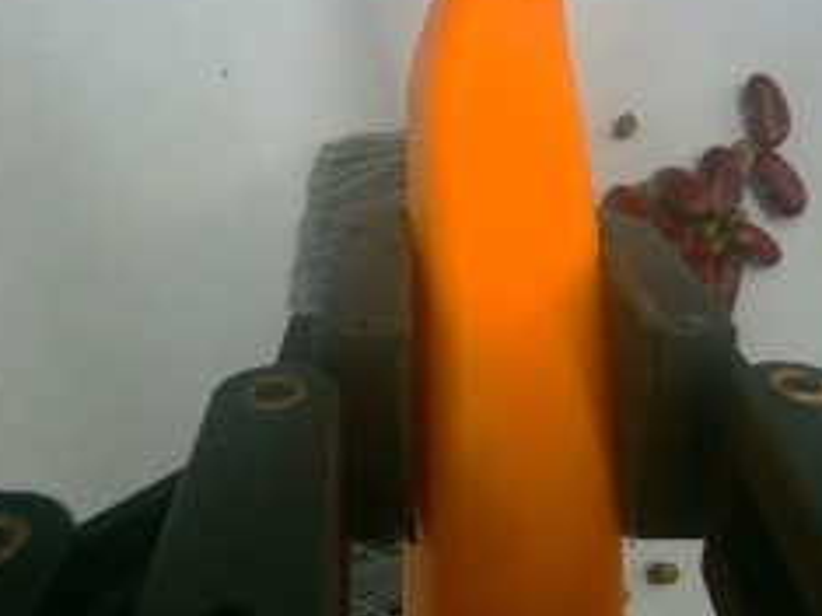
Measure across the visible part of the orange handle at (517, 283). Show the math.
True size ≈ 2.1 cm
Edge pixels: (417, 283), (599, 283)
Size in the image = 599 − 417 = 182 px
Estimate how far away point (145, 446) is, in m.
0.143
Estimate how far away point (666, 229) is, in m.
0.158
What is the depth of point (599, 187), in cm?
16.2
